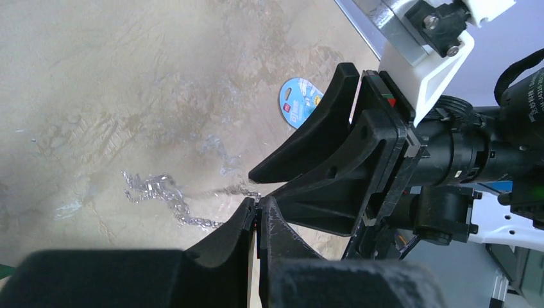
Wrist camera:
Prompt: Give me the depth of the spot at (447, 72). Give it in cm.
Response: 13.5 cm

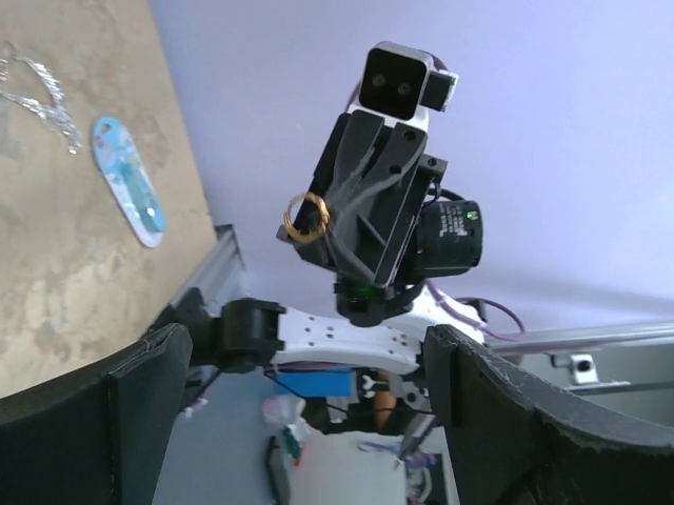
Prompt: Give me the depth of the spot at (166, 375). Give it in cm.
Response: 12.4 cm

